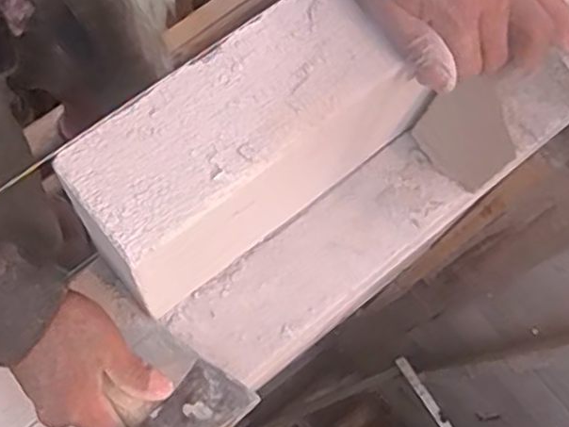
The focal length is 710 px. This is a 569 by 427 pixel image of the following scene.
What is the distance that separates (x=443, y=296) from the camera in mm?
1717

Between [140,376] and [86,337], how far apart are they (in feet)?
0.166

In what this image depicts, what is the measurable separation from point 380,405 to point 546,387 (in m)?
1.302

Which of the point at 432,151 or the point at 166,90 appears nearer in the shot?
the point at 166,90

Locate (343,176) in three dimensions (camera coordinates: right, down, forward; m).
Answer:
(0.048, -0.030, 0.593)

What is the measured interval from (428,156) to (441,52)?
214 mm

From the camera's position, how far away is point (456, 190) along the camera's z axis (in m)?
0.605

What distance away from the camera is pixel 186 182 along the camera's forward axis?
0.378 meters

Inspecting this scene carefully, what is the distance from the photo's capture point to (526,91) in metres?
0.467

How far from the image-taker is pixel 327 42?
0.412 metres

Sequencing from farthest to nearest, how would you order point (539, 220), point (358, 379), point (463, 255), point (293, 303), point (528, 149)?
point (358, 379) > point (463, 255) > point (539, 220) > point (293, 303) > point (528, 149)

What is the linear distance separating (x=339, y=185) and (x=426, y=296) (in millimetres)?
1273

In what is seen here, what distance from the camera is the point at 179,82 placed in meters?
0.396

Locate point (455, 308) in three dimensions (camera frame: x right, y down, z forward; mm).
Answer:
(398, 222, 1679)

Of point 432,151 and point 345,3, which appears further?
point 432,151

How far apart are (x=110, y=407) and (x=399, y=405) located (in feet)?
7.891

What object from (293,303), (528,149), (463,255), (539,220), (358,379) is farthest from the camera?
(358,379)

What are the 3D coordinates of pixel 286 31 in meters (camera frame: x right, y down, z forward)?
(0.001, -0.104, 0.410)

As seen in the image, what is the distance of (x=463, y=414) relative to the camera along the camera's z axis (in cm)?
210.4

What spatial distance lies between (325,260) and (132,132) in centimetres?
23.7

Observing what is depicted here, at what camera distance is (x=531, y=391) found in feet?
5.301

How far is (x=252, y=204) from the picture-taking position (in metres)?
0.438

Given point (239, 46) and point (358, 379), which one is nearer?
point (239, 46)
